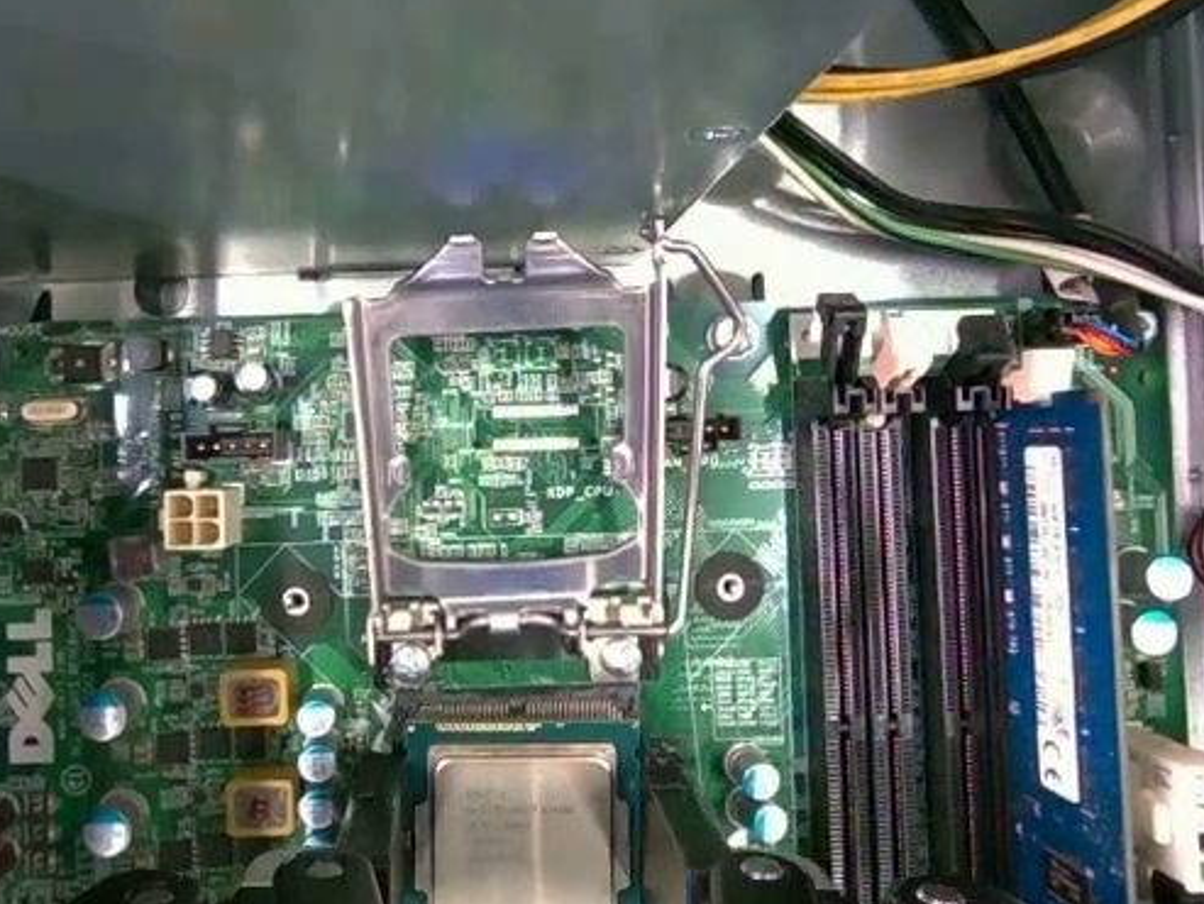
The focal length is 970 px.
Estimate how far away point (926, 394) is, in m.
0.161
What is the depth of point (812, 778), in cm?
16.7
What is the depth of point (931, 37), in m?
0.182
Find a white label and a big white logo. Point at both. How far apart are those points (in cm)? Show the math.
White label: pixel (1041, 460), depth ≈ 14.9 cm
Big white logo: pixel (32, 743), depth ≈ 16.5 cm
Offset in the image plane ≈ 17.2 cm
Depth offset = 16.5 − 14.9 = 1.6 cm
Distance = √(offset in the image plane² + depth offset²) = √(17.2² + 1.6²) = 17.3 cm
